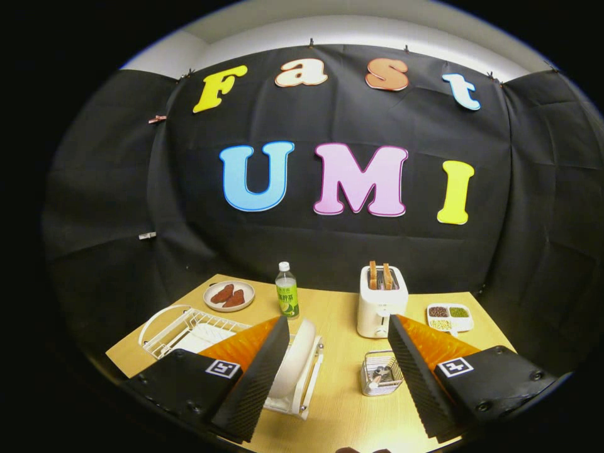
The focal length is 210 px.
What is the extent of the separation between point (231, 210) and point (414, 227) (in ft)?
2.507

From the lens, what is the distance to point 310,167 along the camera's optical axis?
2.481 ft

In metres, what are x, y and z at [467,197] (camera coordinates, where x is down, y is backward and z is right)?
(-0.152, -0.659, 0.685)

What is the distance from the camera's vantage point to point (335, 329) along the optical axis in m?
0.522

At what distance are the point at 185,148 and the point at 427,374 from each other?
1.162 metres

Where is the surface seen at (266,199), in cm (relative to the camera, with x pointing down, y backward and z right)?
(-12.2, -81.5, -14.5)

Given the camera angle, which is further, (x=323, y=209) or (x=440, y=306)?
(x=323, y=209)

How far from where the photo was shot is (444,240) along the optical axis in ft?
2.341

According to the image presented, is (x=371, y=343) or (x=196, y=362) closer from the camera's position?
(x=196, y=362)

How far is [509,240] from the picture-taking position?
1.951 feet

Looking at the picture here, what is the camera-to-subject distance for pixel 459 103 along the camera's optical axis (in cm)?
56.3

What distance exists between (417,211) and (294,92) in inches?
30.71

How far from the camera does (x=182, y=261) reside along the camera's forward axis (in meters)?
0.963

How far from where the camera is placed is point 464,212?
2.214 ft

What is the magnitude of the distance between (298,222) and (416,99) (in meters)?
0.796

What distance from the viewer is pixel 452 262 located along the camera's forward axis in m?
0.723
